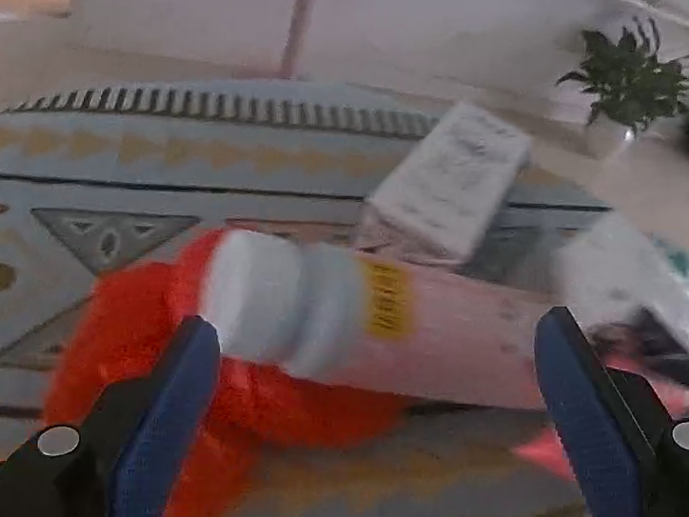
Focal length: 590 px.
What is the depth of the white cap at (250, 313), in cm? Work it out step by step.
True size ~ 3.8 cm
Endpoints: (241, 359), (266, 234)
Size in the image = sqrt((266 - 241)**2 + (359 - 234)**2) = 127 px
Depth = focal length * true size / size in the image = 590 * 3.8 / 127 = 17.7 cm
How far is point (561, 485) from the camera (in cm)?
22.1
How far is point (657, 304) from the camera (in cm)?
19.7
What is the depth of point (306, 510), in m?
0.188
